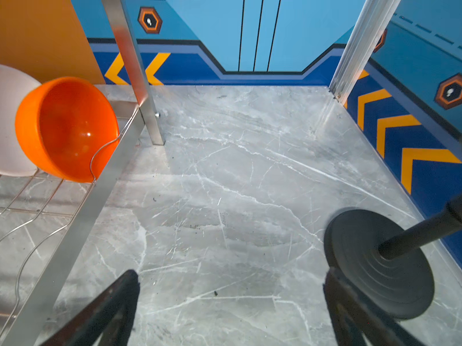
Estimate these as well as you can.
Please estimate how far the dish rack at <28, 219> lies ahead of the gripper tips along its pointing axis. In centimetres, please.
13.0 centimetres

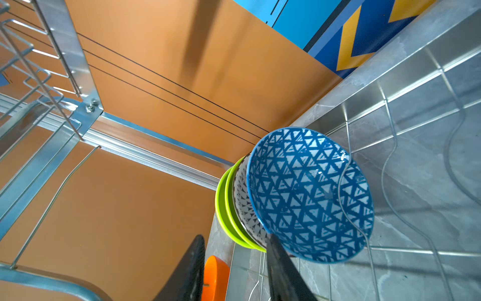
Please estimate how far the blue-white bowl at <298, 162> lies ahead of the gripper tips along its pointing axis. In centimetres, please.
10.8 centimetres

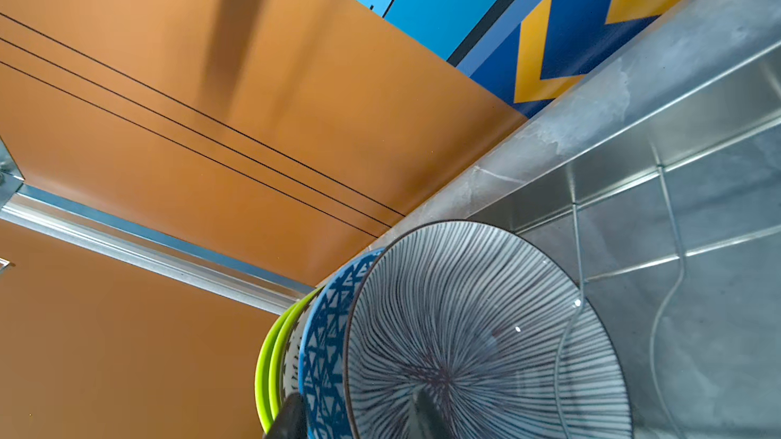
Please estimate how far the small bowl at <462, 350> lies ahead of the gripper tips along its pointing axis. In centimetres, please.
6.1 centimetres

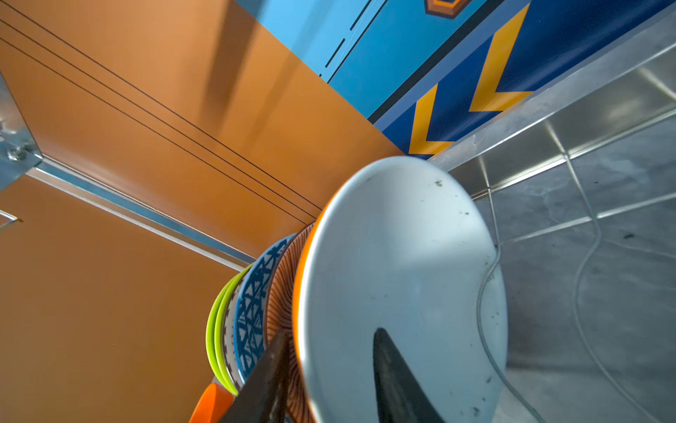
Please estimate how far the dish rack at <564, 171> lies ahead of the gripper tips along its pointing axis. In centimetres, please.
9.2 centimetres

